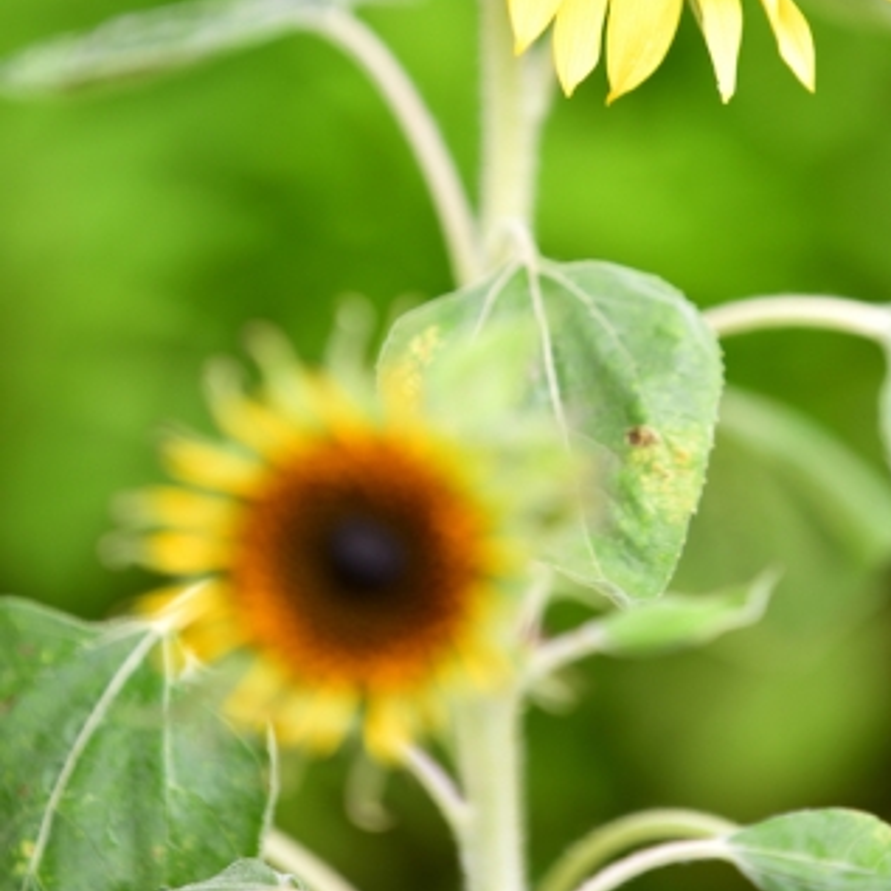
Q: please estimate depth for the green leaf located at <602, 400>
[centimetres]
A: About 50.6 cm
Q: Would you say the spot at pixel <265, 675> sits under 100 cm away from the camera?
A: Yes
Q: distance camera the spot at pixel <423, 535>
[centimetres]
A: About 46.7 cm
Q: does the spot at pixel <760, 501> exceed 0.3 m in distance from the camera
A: Yes
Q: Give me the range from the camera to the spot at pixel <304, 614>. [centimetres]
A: About 47.2 cm
